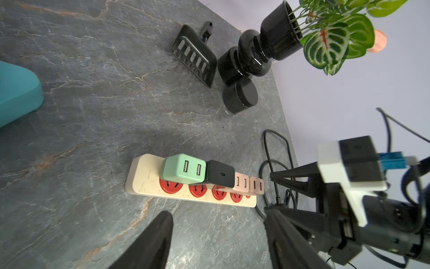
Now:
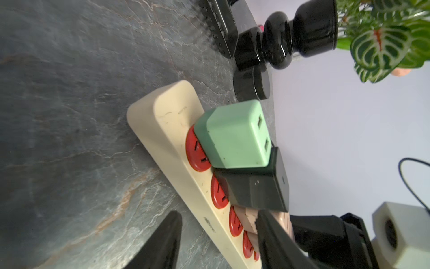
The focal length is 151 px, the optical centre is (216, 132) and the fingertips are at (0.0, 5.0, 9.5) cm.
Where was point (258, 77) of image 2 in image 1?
[241, 90]
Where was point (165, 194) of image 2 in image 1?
[173, 200]
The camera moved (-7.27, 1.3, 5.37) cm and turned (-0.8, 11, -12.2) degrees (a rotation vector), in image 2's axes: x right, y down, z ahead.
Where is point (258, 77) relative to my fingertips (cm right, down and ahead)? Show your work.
In image 1: (241, 90)
Lens distortion: small
Without the rotation = (241, 90) rotated by (0.8, -11, 12.2) degrees = (220, 92)
Disparity in x = 220 - 258 = -38 px
Pixels from centre = 220 - 216 = 4 px
Depth = (focal length × move right - pixels from centre × move ahead) / disparity = (151 × (-7.27) - 4 × 5.37) / (-38) = (-1097.77 - 21.48) / (-38) = -1119.25 / (-38) = 29.5 cm
Right of the camera ≈ 8.1 cm
Down from the camera ≈ -10.1 cm
From the fingertips = (right, down, depth) - fingertips = (8.1, -10.1, 29.5) - (0.0, 5.0, 9.5) = (8.1, -15.1, 20.0) cm
Would the fingertips close on that exact spot? no
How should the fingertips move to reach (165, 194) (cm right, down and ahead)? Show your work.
In image 1: (173, 200)
Lens distortion: small
Without the rotation = (173, 200) rotated by (0.8, -11, 12.2) degrees = (125, 189)
Disparity in x = 125 - 165 = -40 px
Pixels from centre = 125 - 216 = -91 px
Depth = (focal length × move right - pixels from centre × move ahead) / disparity = (151 × (-7.27) - (-91) × 5.37) / (-40) = (-1097.77 - (-488.67)) / (-40) = -609.1 / (-40) = 15.2 cm
Right of the camera ≈ -5.2 cm
Down from the camera ≈ 5.8 cm
From the fingertips = (right, down, depth) - fingertips = (-5.2, 5.8, 15.2) - (0.0, 5.0, 9.5) = (-5.2, 0.8, 5.7) cm
Would the fingertips close on that exact spot? no
